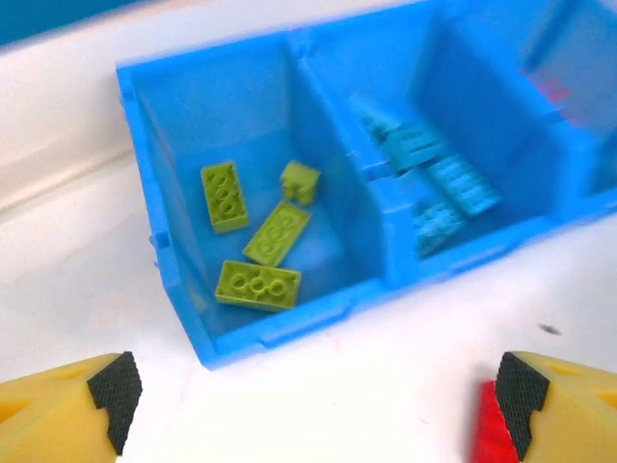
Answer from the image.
Q1. Reply with right or left: which side of the lime brick at pixel <249, 285> is the red block at pixel <494, 448> on in the image?
A1. right

Q2. Moving the red block at pixel <494, 448> toward the lime brick at pixel <249, 285>: up or down, as seen in the picture?
A2. up

Q3. How far should the green brick at pixel <281, 229> move left/right, up/down and forward/back, in the camera's frame, to reach where the red block at pixel <494, 448> is? Answer in centimetres. Use signs: + is left and down and forward.
A3. -15.3, 15.3, -8.1

